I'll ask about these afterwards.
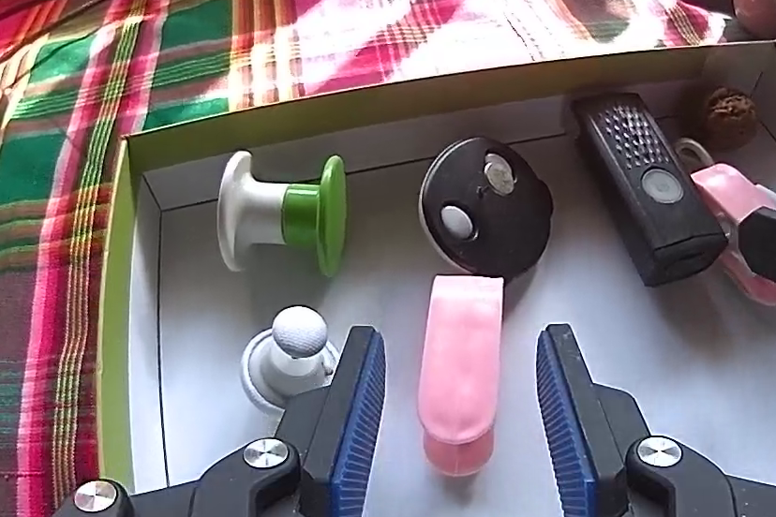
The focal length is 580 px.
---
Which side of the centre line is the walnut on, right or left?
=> right
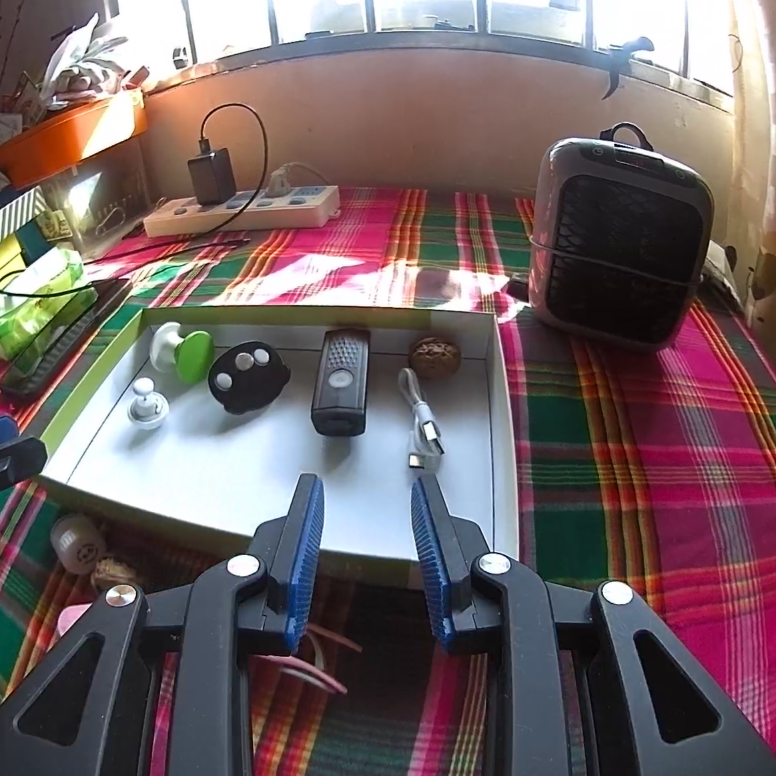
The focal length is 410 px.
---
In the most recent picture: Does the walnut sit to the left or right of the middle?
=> left
